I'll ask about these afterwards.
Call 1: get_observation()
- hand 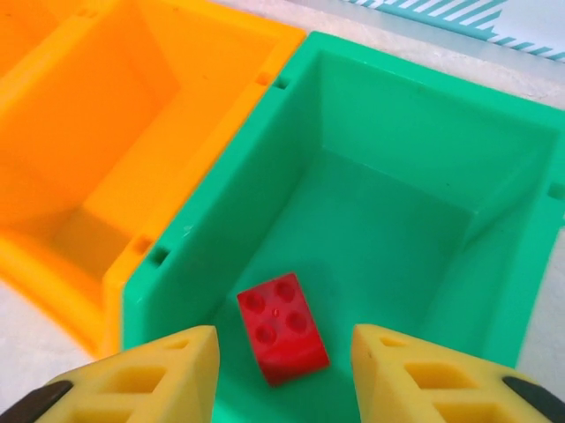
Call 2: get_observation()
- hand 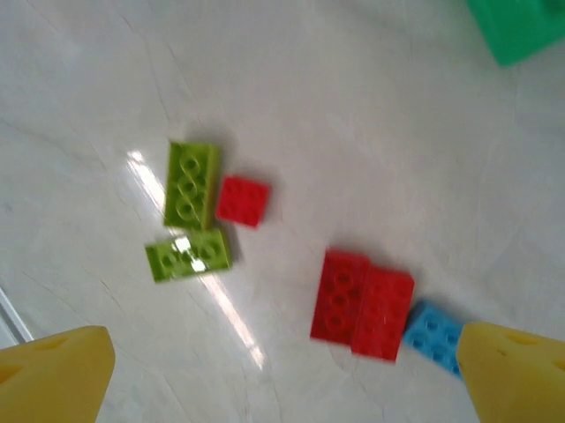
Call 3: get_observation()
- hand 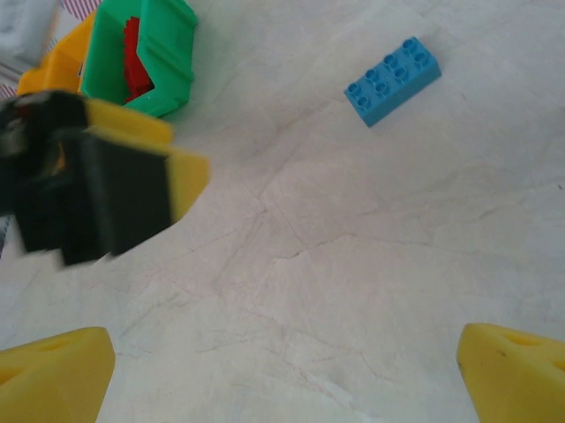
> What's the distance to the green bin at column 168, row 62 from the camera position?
I'd estimate 393 mm.
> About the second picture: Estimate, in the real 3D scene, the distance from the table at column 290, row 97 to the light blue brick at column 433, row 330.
Looks like 190 mm.
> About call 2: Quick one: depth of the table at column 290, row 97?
The depth is 248 mm.
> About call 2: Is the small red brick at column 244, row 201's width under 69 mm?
yes
